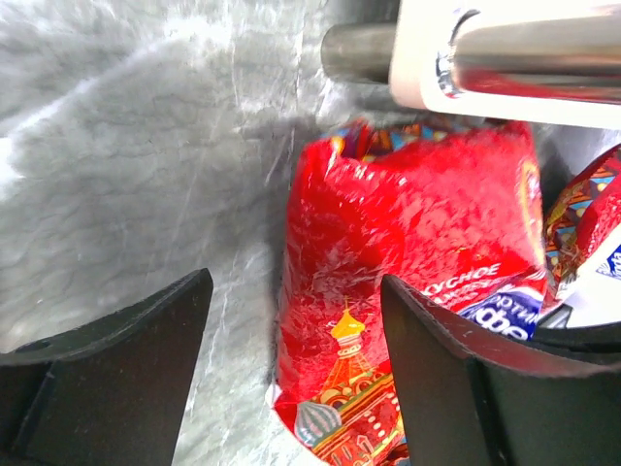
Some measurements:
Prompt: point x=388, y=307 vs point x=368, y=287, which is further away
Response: point x=368, y=287

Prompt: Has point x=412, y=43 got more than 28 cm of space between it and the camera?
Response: no

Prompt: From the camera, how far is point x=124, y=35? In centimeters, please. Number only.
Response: 12.4

